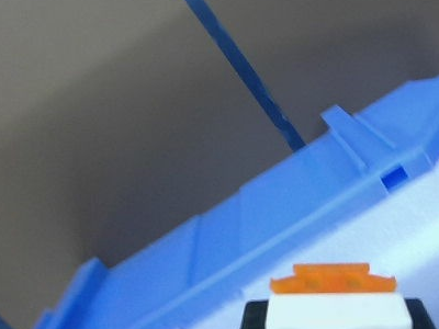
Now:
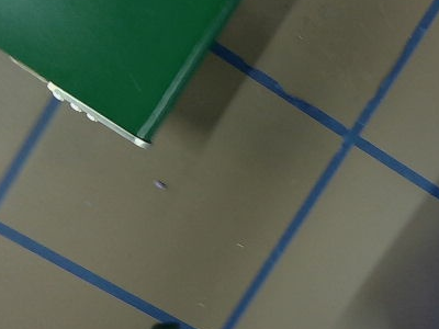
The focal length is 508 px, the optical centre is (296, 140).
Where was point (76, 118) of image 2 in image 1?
out of view
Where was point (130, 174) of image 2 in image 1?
out of view
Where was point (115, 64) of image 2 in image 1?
out of view
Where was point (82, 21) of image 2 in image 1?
out of view
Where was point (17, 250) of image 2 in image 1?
out of view
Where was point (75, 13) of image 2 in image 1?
out of view
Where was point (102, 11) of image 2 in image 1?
out of view
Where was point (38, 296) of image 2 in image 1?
out of view
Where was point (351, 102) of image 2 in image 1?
out of view
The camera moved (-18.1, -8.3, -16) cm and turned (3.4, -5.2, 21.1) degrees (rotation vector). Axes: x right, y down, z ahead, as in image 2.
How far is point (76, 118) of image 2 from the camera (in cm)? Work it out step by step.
In image 1: out of view, so can't triangulate
Estimated depth ≈ 44.7 cm
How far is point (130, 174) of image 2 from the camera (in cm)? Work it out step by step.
In image 1: out of view, so can't triangulate
Estimated depth ≈ 45.8 cm
